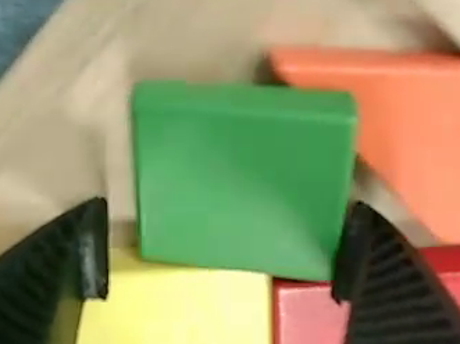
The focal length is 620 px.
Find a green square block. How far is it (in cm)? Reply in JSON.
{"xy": [238, 165], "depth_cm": 10.9}
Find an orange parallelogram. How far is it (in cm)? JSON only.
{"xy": [448, 138], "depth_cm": 10.8}
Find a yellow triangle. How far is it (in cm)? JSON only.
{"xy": [168, 339], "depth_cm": 12.8}
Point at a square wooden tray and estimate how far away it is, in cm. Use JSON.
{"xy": [102, 21], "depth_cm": 10.4}
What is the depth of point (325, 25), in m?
0.109
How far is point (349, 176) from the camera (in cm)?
10.7
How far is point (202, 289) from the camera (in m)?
0.124
